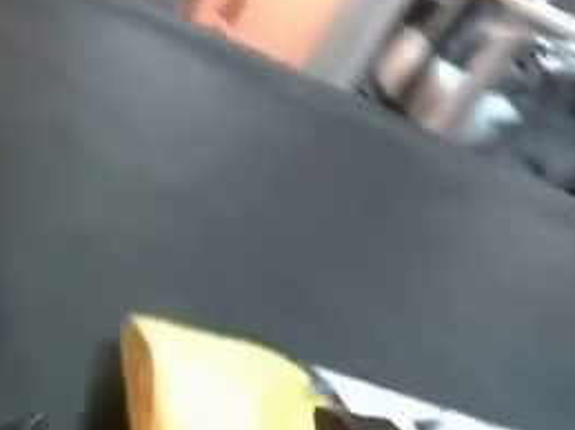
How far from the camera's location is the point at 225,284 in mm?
341

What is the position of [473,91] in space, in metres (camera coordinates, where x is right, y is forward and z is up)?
(0.391, 1.687, 0.263)

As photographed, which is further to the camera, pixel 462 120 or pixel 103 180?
pixel 462 120

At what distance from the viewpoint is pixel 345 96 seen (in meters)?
0.594

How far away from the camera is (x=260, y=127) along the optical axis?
478mm

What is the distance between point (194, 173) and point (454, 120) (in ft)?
4.645

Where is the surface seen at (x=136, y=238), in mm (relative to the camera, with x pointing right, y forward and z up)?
(-70, 329, -11)

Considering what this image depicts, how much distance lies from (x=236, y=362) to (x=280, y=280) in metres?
0.114

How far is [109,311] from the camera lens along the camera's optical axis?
28.6cm

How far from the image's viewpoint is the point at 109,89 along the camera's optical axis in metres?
0.412

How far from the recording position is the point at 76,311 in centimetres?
27.5

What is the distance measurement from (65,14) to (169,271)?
0.213m

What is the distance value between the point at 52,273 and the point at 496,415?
23.7 centimetres

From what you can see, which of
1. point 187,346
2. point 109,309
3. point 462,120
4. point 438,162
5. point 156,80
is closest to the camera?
point 187,346

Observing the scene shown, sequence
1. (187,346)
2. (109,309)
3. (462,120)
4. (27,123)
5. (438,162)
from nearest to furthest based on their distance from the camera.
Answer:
(187,346) < (109,309) < (27,123) < (438,162) < (462,120)

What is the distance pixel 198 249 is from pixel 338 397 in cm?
9.4

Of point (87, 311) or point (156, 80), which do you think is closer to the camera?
point (87, 311)

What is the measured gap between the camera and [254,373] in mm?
256

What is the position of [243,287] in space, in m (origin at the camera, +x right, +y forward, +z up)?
(-0.022, 0.347, -0.034)

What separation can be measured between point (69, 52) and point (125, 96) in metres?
0.044

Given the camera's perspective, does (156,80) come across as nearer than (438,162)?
Yes

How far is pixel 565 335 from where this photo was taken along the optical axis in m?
0.497

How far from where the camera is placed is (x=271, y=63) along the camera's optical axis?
567mm
